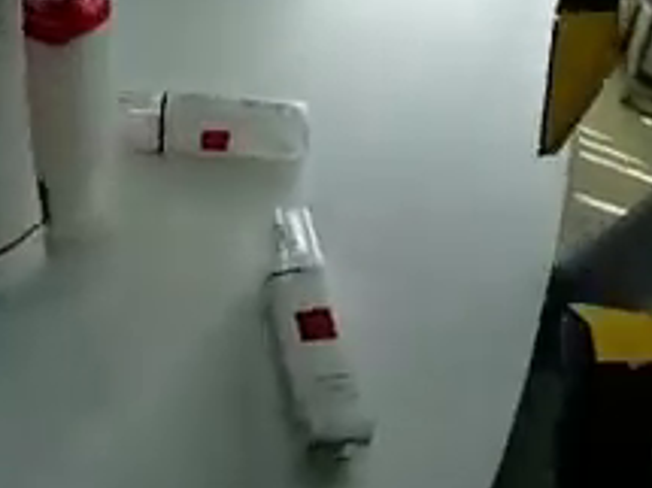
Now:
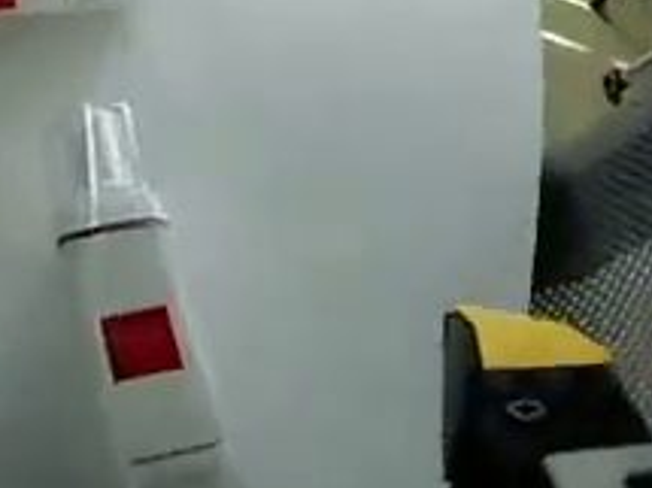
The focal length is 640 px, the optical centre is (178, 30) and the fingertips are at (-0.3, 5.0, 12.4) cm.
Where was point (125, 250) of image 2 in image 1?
[304, 282]
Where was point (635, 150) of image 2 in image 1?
[616, 258]
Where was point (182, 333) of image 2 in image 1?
[336, 323]
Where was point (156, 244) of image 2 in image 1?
[320, 279]
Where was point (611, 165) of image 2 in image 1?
[598, 273]
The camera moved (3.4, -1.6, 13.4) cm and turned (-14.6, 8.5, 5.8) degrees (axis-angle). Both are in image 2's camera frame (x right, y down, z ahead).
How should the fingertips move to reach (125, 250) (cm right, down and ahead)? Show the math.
In image 1: (304, 282)
Lens distortion: too large to triangulate
Estimated depth ≈ 13.9 cm
Right of the camera ≈ -1.2 cm
Down from the camera ≈ 5.0 cm
From the fingertips = (right, down, depth) − fingertips = (-1.2, 5.0, 13.9) − (-0.3, 5.0, 12.4) = (-0.9, 0.0, 1.5) cm
Between the fingers? maybe
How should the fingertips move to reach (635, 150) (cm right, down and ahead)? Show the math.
In image 1: (616, 258)
Lens distortion: too large to triangulate
Estimated depth ≈ 16.5 cm
Right of the camera ≈ 14.7 cm
Down from the camera ≈ 3.9 cm
From the fingertips = (right, down, depth) − fingertips = (14.7, 3.9, 16.5) − (-0.3, 5.0, 12.4) = (15.0, -1.1, 4.1) cm
Between the fingers? no
